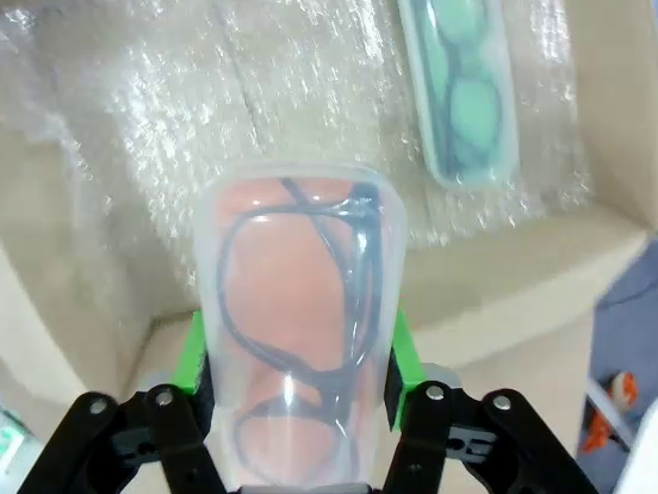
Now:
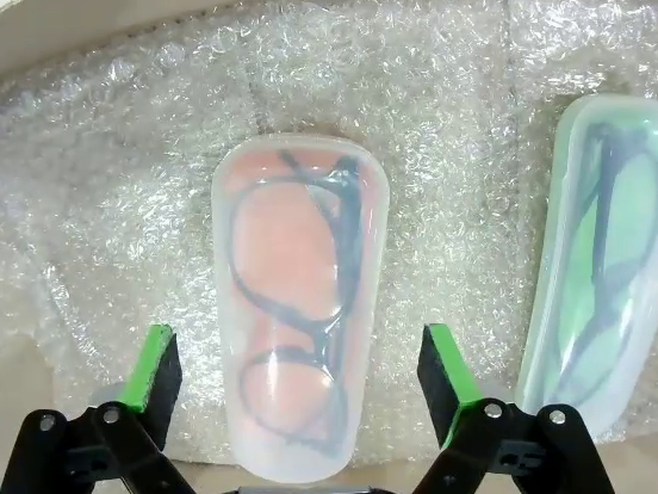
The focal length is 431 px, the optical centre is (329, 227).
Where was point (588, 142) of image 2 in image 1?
out of view
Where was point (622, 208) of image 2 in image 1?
[451, 2]
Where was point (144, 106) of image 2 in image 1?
out of view
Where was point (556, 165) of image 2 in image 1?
out of view
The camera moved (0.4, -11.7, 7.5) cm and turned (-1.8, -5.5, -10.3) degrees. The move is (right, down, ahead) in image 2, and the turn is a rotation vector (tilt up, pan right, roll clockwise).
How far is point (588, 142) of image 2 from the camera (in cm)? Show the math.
Same point in image 1: out of view, so can't triangulate
Depth ≈ 13.6 cm
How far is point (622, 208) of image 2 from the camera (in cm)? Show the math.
Same point in image 1: (451, 2)
Lens distortion: too large to triangulate
Depth ≈ 14.0 cm
